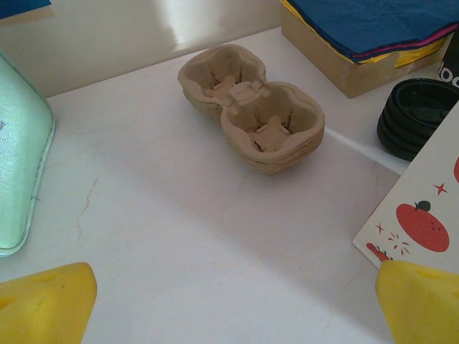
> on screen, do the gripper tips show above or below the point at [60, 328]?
Above
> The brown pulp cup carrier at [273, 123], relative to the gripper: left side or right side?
Right
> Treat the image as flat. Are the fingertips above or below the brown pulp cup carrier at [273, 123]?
Below
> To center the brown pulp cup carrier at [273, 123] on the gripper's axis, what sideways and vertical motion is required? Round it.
5 centimetres right, 3 centimetres down
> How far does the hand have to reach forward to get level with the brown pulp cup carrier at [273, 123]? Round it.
29 centimetres
